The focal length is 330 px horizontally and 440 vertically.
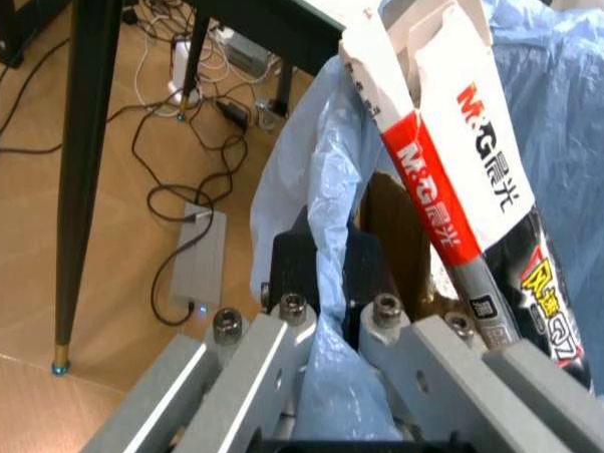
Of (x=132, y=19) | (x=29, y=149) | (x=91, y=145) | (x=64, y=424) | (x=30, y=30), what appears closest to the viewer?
(x=91, y=145)

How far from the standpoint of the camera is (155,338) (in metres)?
0.827

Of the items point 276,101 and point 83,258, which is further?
point 276,101

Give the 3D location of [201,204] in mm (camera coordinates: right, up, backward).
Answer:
(-342, 55, -1088)

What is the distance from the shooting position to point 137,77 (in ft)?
4.075

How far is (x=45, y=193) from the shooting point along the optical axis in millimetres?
883

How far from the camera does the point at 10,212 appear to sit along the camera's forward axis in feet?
2.697

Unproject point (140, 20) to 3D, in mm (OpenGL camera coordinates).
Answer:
(-719, 690, -1415)

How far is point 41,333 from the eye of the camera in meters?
0.729

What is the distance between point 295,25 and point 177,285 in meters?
0.745

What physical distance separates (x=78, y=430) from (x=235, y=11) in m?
0.750

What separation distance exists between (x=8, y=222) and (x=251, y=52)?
3.549 ft

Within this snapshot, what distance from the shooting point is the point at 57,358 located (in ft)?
2.236

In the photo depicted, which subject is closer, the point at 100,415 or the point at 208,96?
the point at 100,415

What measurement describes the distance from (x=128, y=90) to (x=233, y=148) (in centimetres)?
41.6

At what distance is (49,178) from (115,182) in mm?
169

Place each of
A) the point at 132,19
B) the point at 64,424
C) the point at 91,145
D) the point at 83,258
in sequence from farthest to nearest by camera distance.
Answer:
the point at 132,19 > the point at 64,424 > the point at 83,258 > the point at 91,145

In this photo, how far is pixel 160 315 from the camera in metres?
0.859

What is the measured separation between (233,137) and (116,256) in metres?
0.588

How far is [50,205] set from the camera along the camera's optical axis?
2.865ft

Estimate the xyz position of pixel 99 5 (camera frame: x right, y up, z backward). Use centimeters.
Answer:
(-21.1, 17.3, -32.9)

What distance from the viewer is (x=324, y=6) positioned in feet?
0.830
